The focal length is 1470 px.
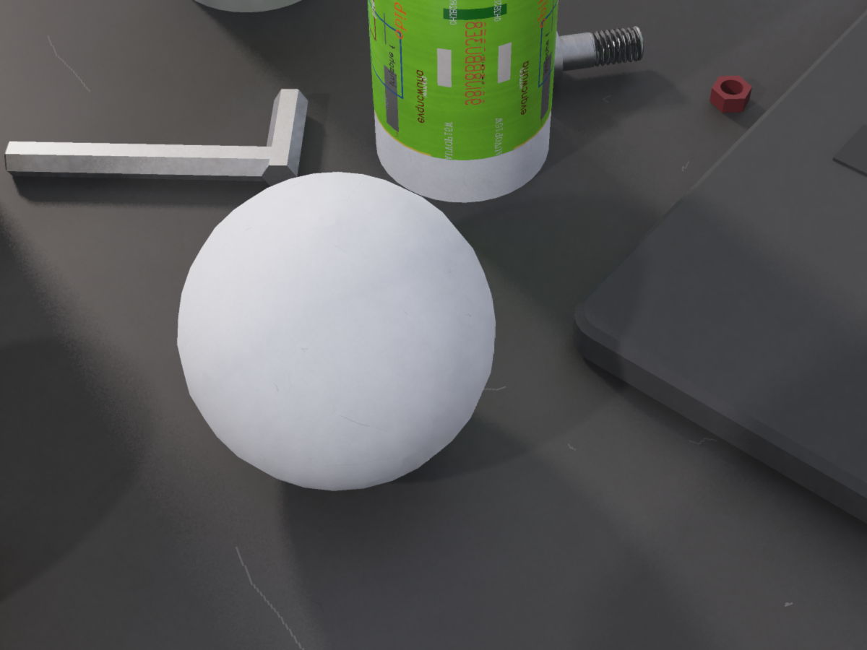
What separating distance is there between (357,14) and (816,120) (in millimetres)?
138

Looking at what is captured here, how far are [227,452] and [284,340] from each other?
62 millimetres

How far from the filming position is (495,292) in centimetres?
36.3

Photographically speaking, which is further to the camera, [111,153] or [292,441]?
[111,153]

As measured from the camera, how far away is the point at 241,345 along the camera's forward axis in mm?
283

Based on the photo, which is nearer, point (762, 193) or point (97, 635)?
point (97, 635)

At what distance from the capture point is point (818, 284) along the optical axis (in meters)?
0.347

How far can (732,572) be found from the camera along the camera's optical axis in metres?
0.311

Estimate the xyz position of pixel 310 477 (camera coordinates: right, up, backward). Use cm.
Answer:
(-2.5, -3.1, -29.7)

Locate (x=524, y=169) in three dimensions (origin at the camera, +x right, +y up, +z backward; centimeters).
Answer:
(2.4, 4.0, -38.3)

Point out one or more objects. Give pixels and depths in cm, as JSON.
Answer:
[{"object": "ball", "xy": [336, 331], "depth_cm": 27.8}, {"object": "nut", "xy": [735, 91], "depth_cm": 40.8}]

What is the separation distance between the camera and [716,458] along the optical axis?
33.0cm

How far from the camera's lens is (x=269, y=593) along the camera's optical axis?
0.309 meters

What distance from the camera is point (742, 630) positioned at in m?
0.302

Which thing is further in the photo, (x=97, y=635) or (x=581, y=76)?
(x=581, y=76)

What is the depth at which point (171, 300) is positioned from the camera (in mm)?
363

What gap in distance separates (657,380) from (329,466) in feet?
0.275

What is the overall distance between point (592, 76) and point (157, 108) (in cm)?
12.2
